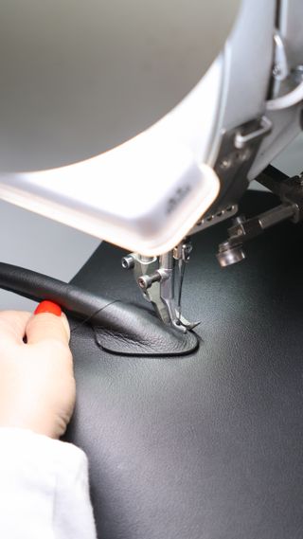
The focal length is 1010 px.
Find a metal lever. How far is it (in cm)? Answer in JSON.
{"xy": [251, 231], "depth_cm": 45.6}
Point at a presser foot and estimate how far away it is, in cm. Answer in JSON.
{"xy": [163, 282], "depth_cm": 48.3}
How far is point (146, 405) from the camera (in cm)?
46.9
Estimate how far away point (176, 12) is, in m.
0.343
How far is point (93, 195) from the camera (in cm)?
33.6
